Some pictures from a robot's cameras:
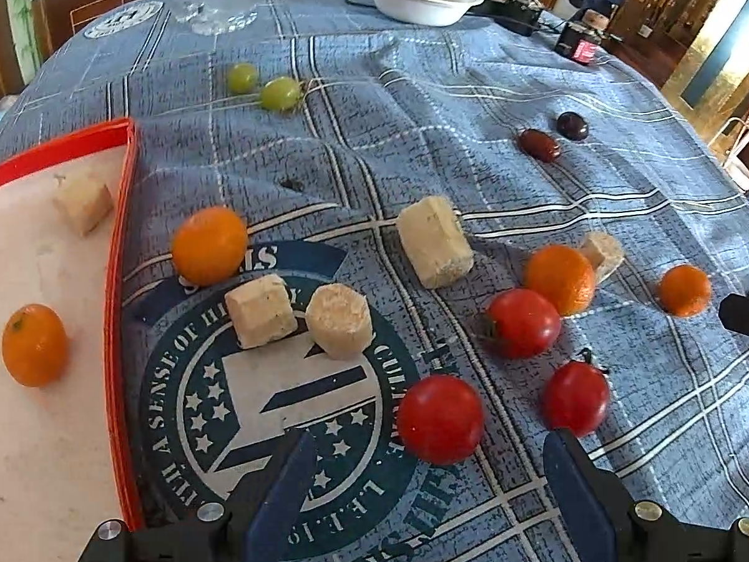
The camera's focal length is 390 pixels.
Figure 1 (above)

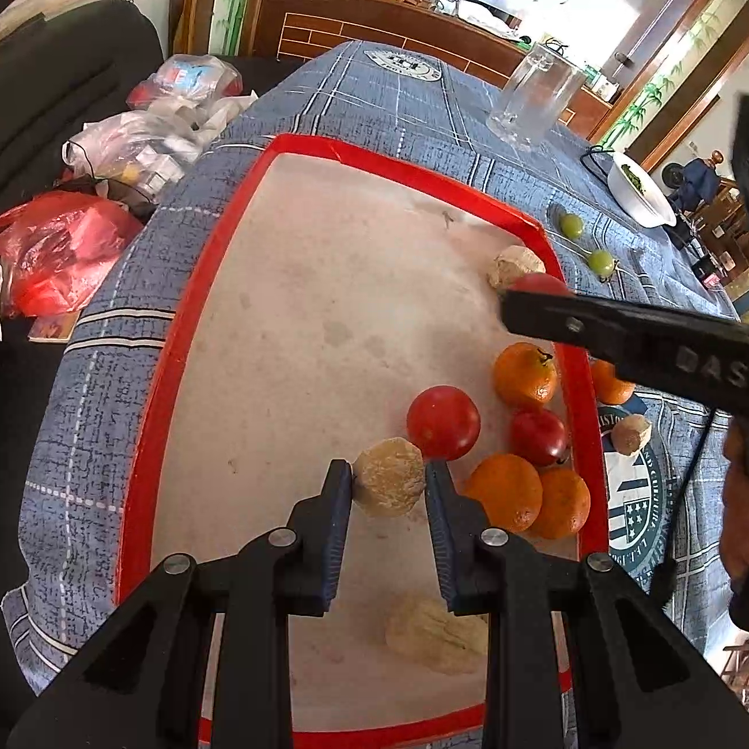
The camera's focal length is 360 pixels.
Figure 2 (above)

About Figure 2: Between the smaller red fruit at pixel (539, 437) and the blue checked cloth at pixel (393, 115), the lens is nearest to the smaller red fruit.
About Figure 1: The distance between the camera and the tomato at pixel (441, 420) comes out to 0.13 meters.
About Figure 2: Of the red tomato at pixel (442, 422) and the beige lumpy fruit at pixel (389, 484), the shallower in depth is the beige lumpy fruit.
